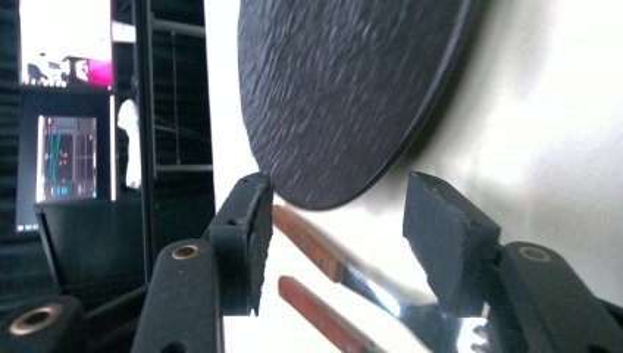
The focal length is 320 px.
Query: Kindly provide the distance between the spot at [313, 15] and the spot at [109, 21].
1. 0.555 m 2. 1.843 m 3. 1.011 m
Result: 2. 1.843 m
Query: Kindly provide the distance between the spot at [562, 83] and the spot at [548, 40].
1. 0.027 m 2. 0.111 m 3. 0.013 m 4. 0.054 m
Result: 3. 0.013 m
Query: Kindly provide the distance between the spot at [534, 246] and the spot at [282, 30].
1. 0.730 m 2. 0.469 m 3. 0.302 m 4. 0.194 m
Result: 4. 0.194 m
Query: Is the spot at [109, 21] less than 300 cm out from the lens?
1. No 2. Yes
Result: 2. Yes
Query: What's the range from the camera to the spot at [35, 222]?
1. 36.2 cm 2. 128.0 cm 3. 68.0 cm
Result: 2. 128.0 cm
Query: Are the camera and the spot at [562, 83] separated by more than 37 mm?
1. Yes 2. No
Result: 1. Yes
